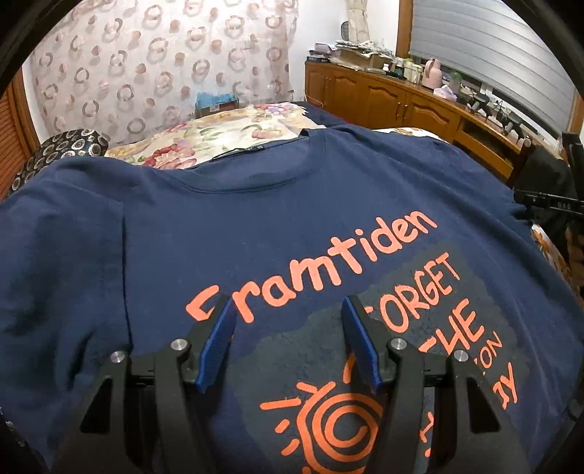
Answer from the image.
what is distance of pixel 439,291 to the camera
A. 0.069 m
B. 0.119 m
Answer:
B. 0.119 m
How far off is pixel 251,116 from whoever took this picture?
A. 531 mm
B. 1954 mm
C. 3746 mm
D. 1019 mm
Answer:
D. 1019 mm
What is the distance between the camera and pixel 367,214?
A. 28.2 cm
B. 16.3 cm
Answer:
B. 16.3 cm
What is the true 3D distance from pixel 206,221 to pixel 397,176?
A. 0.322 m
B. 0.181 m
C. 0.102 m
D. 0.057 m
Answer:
B. 0.181 m
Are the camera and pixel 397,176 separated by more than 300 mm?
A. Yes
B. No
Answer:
B. No
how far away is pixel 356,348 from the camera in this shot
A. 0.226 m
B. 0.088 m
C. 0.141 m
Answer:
B. 0.088 m
